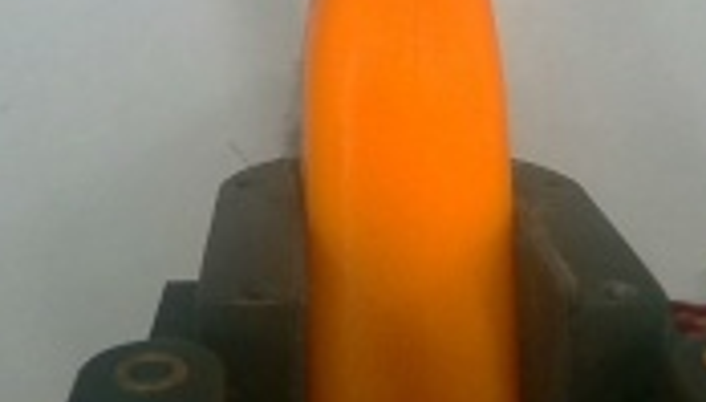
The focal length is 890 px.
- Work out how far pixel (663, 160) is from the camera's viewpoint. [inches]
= 6.3
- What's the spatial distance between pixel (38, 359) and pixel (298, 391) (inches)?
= 4.0
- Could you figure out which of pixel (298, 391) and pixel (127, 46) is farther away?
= pixel (127, 46)
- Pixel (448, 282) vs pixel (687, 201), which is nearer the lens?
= pixel (448, 282)
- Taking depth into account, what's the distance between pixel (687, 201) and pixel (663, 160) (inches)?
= 0.3
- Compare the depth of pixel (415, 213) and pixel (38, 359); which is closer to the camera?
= pixel (415, 213)
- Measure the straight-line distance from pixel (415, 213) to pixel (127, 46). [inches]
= 4.5
